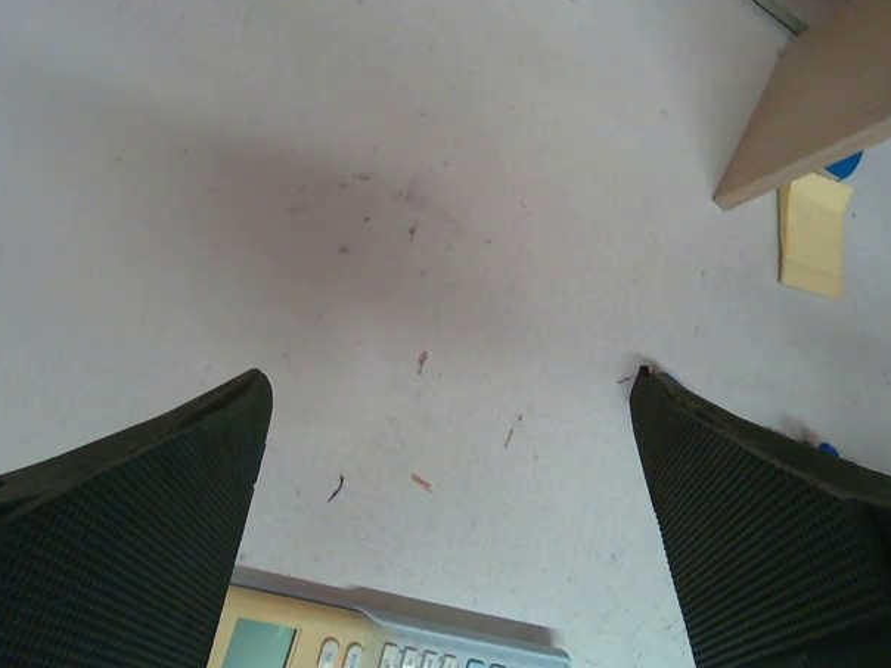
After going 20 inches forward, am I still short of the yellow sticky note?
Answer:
No
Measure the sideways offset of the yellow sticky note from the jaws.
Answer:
Right: 9.1 inches
